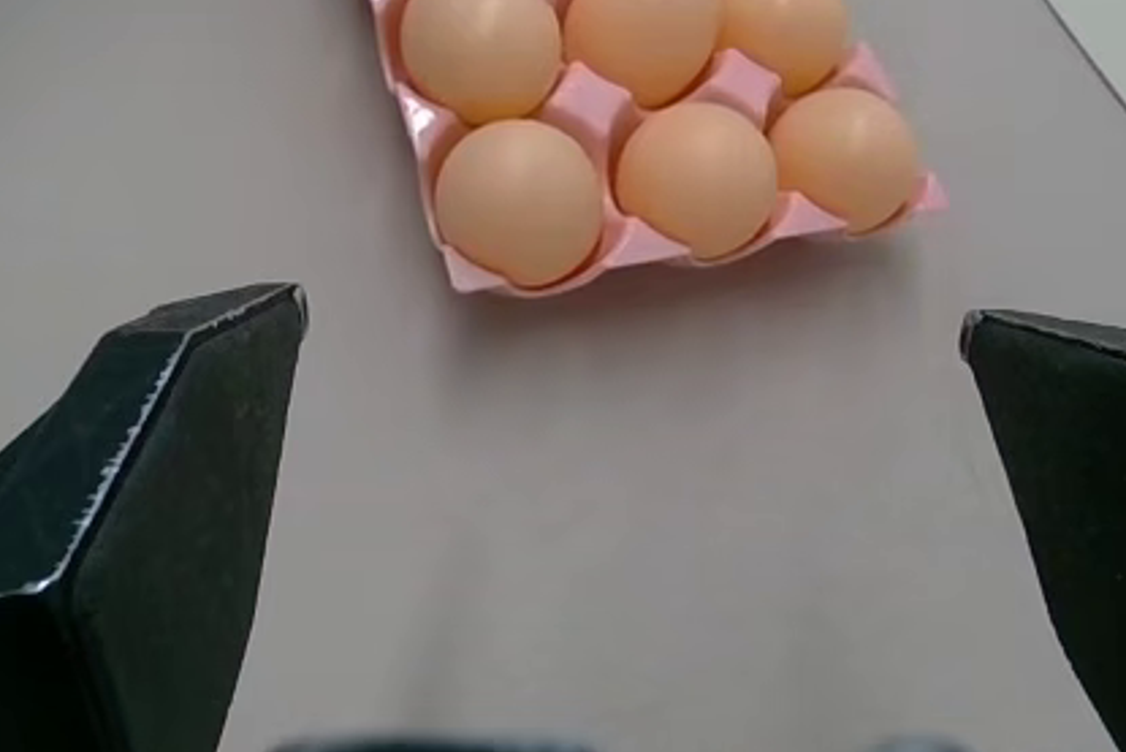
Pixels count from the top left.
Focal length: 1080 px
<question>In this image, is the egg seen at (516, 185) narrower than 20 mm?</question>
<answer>no</answer>
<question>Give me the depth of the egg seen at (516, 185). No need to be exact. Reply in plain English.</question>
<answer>It's about 235 mm away.</answer>
